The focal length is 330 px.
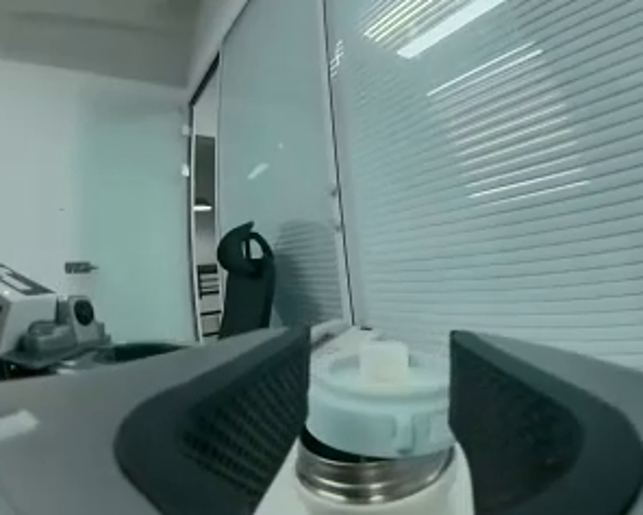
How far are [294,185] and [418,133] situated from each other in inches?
21.55

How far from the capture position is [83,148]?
7.157 ft

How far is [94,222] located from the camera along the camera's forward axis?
2244mm

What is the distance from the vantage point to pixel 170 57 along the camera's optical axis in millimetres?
2509

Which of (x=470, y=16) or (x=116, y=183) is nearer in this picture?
(x=470, y=16)

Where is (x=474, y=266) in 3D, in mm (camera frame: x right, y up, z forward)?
(283, -25, 579)

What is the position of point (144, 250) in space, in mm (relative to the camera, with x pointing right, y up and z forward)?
(-1346, 4, 2433)

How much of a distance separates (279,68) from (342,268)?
841 mm

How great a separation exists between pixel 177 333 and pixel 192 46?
2.44 meters

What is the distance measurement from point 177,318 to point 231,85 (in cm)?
179.2

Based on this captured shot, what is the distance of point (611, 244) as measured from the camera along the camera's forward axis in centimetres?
37.0

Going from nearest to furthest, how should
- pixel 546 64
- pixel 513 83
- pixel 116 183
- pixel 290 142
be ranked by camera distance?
pixel 546 64 < pixel 513 83 < pixel 290 142 < pixel 116 183

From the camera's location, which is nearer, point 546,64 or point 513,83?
point 546,64

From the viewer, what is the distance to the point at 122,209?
2.35 m

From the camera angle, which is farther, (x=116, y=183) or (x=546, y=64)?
(x=116, y=183)

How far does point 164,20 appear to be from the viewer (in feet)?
8.06

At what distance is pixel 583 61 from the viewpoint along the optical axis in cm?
34.1

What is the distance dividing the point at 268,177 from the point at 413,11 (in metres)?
0.83

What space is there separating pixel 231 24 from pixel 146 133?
4.105 feet

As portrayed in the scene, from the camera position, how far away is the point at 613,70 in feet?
1.01

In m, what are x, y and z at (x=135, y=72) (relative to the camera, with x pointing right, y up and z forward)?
(-1.651, 1.464, 2.357)

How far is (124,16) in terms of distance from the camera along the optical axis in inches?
89.23

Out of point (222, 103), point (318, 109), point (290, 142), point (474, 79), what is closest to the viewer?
point (474, 79)
